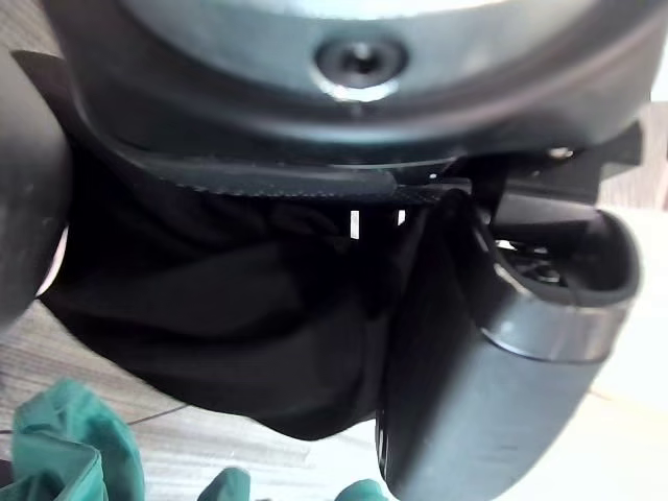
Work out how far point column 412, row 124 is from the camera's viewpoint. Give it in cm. 4.5 centimeters
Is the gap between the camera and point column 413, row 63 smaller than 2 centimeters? no
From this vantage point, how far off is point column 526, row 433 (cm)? 5.3 centimeters
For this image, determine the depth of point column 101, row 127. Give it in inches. 2.1 inches
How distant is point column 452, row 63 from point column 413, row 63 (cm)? 0.5 centimeters
